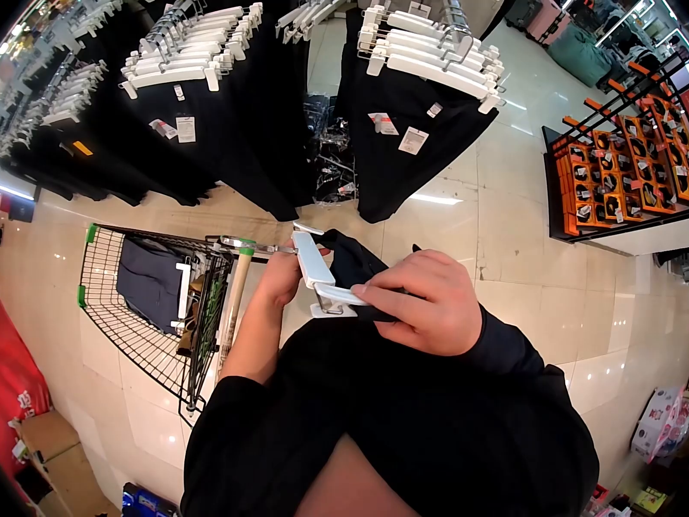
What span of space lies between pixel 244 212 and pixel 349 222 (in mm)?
653

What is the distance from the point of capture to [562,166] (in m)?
1.511

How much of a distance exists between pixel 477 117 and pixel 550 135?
208.0cm

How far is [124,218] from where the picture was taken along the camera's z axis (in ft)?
4.489

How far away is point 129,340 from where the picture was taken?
2.319 feet

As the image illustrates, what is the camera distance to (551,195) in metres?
1.583

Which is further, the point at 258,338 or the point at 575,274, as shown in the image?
the point at 575,274

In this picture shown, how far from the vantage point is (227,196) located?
5.169 ft

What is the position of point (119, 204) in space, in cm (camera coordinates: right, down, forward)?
(-169.2, -39.0, 142.7)

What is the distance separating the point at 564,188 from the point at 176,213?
9.451 ft

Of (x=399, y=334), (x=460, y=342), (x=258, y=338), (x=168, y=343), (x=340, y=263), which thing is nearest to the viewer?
(x=460, y=342)

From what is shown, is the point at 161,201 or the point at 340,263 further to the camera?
the point at 161,201

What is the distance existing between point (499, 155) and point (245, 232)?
1.835 metres

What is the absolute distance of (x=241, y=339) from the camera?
1.303ft

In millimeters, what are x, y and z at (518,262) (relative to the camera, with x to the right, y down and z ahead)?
(1200, 32, 1547)

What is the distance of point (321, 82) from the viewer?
5.462 feet

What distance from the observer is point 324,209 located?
4.953 feet

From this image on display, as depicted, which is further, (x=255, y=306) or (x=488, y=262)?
(x=488, y=262)

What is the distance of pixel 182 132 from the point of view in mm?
568

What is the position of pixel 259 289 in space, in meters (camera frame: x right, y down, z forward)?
(-0.138, 0.050, 0.416)

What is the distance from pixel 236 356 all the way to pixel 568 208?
2.316 m

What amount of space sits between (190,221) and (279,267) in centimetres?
141.6

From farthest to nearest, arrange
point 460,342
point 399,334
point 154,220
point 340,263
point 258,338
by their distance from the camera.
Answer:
point 154,220
point 258,338
point 340,263
point 399,334
point 460,342
